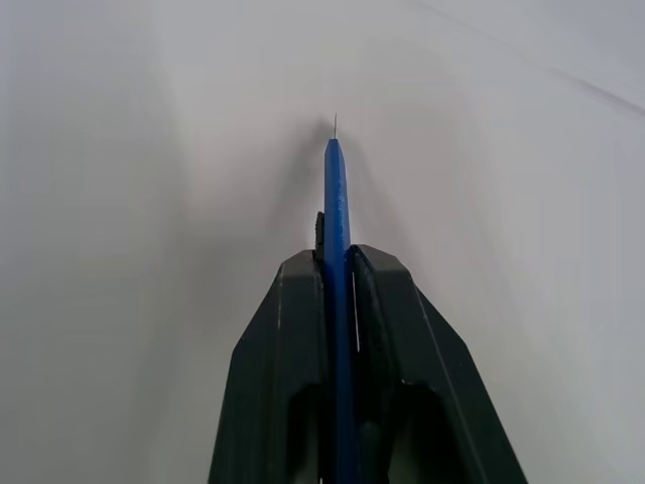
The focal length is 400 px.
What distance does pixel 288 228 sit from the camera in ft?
0.430

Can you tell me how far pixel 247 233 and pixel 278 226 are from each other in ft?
0.035

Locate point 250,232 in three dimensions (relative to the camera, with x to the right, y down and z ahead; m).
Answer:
(-0.021, -0.003, 0.126)

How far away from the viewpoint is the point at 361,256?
82 mm

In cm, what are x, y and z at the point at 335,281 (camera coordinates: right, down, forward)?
(0.4, 0.8, 8.0)

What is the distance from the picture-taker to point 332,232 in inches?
3.59

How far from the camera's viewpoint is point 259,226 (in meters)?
0.129

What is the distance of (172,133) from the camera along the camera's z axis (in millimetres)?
143

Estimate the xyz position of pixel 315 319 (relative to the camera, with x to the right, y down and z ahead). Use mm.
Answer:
(0, 13, 65)

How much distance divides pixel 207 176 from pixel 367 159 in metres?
0.062

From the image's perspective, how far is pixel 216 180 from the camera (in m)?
0.136

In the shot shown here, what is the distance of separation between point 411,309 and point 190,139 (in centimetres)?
11.0

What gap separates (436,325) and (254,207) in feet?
0.271

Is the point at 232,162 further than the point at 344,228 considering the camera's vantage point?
Yes

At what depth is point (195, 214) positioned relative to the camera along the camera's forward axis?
0.413 ft

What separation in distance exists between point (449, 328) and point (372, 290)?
14mm

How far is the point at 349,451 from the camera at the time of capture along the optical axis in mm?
63

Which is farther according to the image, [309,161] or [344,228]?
[309,161]

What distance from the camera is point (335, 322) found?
7.4 centimetres
